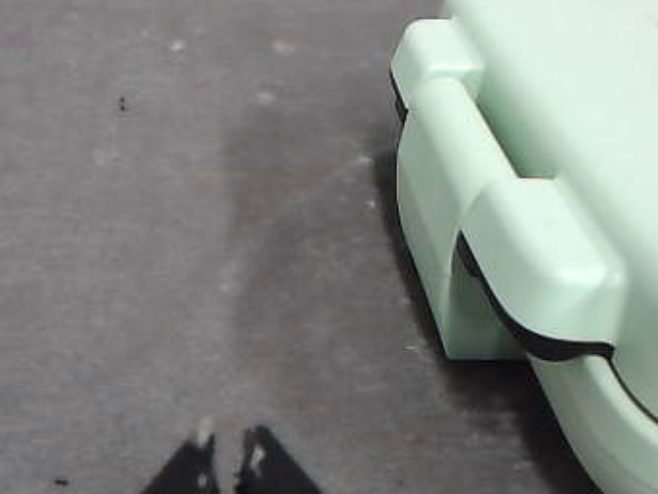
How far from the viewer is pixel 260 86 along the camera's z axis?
0.478 m

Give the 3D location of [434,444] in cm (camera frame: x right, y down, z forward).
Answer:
(3.3, 6.2, 28.0)

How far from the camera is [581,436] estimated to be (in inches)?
9.80

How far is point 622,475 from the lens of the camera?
23.3cm

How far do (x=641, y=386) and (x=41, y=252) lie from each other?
221mm

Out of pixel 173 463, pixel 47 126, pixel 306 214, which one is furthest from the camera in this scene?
pixel 47 126

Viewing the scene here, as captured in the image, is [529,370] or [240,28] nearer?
[529,370]

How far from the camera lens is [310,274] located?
1.130ft

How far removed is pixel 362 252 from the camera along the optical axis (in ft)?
1.184

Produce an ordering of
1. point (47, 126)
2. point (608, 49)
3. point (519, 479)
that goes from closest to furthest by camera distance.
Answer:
point (519, 479)
point (608, 49)
point (47, 126)

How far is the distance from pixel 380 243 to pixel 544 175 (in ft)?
0.350

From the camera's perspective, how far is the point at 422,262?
0.328 meters

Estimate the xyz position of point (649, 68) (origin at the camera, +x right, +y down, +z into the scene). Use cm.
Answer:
(10.8, -6.1, 31.4)

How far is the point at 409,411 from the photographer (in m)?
0.290

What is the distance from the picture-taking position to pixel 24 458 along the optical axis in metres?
0.255

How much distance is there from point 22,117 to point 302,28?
20.1 centimetres

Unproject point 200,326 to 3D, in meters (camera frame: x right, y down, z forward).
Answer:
(-0.046, 0.029, 0.312)

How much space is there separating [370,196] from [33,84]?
194 millimetres

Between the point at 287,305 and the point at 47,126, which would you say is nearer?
the point at 287,305

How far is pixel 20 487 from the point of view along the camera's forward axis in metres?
0.246

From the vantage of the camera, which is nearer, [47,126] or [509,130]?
[509,130]

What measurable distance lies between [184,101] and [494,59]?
0.186m

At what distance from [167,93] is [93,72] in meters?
0.047
